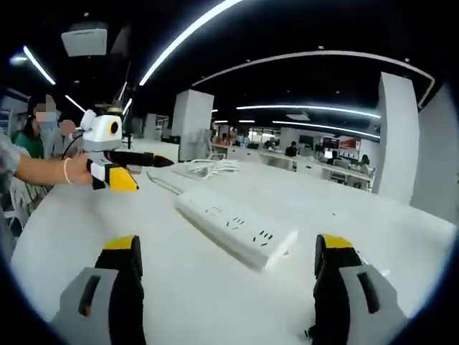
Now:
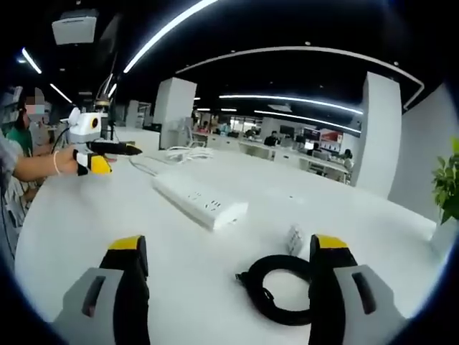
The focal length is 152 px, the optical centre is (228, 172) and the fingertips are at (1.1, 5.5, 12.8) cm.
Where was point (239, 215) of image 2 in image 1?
[289, 246]
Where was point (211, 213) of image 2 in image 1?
[262, 248]
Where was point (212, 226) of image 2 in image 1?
[262, 266]
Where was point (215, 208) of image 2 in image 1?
[267, 243]
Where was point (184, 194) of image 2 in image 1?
[221, 221]
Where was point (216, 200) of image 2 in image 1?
[266, 231]
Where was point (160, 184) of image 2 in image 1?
[186, 206]
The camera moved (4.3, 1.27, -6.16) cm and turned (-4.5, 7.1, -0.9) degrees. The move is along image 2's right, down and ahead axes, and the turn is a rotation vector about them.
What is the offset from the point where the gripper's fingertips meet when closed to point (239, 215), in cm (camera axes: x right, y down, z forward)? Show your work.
Same point in image 1: (289, 246)
Lens distortion: too large to triangulate
Depth by eye ≈ 26.8 cm
Right of the camera = (x - centre x) · depth / focal length = (239 - 228) · 26.8 / 152 = 1.9 cm
Down from the camera = (y - centre y) · depth / focal length = (215 - 172) · 26.8 / 152 = 7.6 cm
Offset = (right, down, depth) - fingertips = (1.9, 7.6, 26.8) - (1.1, 5.5, 12.8) = (0.8, 2.1, 14.0) cm
Is that point where the fingertips would close? no
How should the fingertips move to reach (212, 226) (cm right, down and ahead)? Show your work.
Same point in image 1: (262, 266)
Lens distortion: too large to triangulate
Depth by eye ≈ 21.9 cm
Right of the camera ≈ -2.3 cm
Down from the camera ≈ 8.2 cm
Offset = (right, down, depth) - fingertips = (-2.3, 8.2, 21.9) - (1.1, 5.5, 12.8) = (-3.4, 2.7, 9.1) cm
Is that point where the fingertips would close? no
